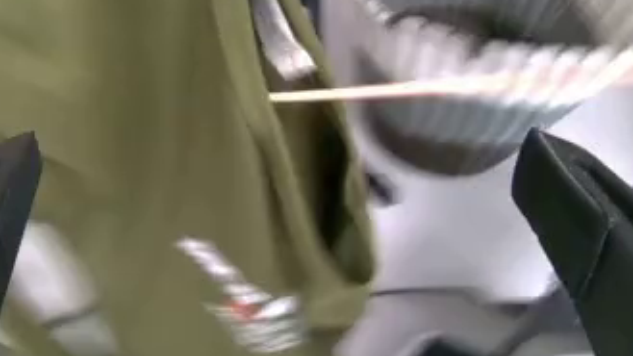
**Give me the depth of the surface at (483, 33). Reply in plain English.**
The depth of the surface at (483, 33) is 1.35 m.

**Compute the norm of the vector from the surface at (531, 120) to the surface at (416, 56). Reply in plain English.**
The estimated distance from the surface at (416, 56) to the surface at (531, 120) is 0.24 m.

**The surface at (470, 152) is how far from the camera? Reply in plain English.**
In camera coordinates, the surface at (470, 152) has a depth of 1.23 m.

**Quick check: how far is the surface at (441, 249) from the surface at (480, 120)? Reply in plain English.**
As the crow flies, the surface at (441, 249) to the surface at (480, 120) is 0.30 m.

